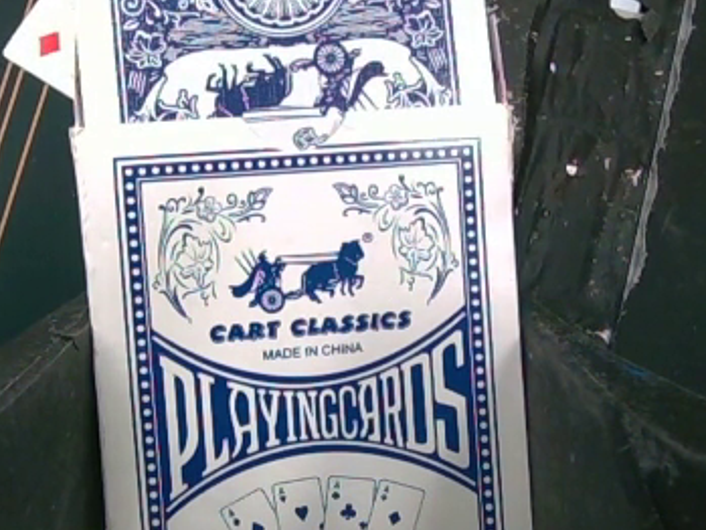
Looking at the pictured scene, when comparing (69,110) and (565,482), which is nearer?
(565,482)

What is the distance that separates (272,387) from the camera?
10.5 centimetres

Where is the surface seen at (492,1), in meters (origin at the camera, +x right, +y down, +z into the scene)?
(0.072, -0.136, 0.402)

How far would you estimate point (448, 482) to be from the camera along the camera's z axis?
4.0cm

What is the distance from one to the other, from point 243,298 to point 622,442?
0.186ft

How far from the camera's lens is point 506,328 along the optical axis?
0.398 ft

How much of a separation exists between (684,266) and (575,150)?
7.9 centimetres

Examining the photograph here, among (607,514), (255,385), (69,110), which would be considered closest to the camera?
(607,514)

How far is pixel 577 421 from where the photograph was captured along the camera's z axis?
0.098m

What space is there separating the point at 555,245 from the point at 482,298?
0.946 ft

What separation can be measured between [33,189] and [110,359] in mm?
275

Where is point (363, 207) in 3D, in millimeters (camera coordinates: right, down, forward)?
(1, -9, 118)

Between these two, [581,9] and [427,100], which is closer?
[427,100]

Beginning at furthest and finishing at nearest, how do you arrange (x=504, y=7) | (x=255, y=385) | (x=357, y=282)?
1. (x=504, y=7)
2. (x=357, y=282)
3. (x=255, y=385)

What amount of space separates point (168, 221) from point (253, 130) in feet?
0.060

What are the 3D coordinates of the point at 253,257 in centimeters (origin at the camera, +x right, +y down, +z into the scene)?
(-1.5, -0.1, 11.7)

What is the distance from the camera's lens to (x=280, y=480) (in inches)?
4.65

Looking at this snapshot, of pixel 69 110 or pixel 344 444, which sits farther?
pixel 69 110

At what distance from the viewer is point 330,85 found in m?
0.119

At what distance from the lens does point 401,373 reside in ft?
0.336

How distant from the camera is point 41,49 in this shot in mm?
363

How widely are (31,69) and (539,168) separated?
251mm

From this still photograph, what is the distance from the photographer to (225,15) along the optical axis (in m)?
0.117
